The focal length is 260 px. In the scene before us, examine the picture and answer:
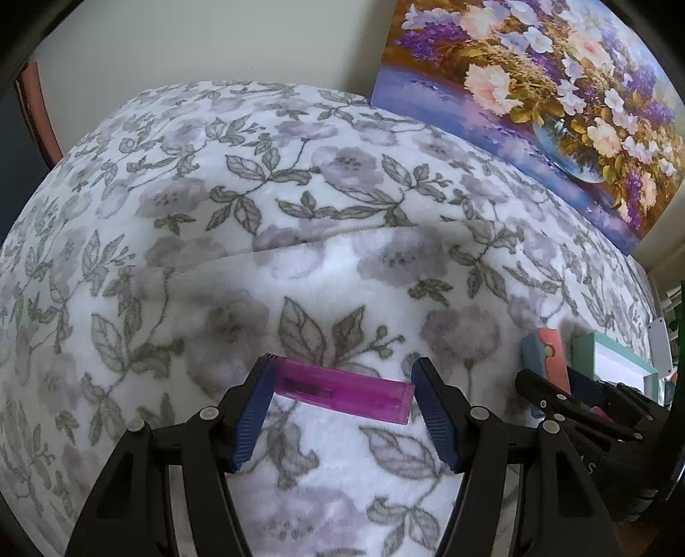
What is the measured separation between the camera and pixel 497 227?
0.204m

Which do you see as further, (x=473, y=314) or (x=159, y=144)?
(x=159, y=144)

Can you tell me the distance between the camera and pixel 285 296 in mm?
162

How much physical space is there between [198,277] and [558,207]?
44.6 centimetres

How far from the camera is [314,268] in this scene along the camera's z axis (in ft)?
0.548

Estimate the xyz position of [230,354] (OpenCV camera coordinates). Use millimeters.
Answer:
(-65, 35, 141)

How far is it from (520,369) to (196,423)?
0.685 ft

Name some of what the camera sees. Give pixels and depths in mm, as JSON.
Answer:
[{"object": "translucent magenta plastic bar", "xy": [343, 392], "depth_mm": 124}]

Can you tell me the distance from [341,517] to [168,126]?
431mm

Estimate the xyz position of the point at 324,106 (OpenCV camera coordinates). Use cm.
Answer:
(-2.1, -24.1, 27.5)

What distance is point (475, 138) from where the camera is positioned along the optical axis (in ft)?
0.938

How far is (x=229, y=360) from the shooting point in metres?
0.140

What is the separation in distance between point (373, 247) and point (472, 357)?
4.04 inches

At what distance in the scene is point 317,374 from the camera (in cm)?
12.9

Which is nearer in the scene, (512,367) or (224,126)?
(512,367)

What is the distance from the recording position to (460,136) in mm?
291

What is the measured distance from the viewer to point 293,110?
263 mm

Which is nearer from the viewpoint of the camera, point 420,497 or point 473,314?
point 420,497
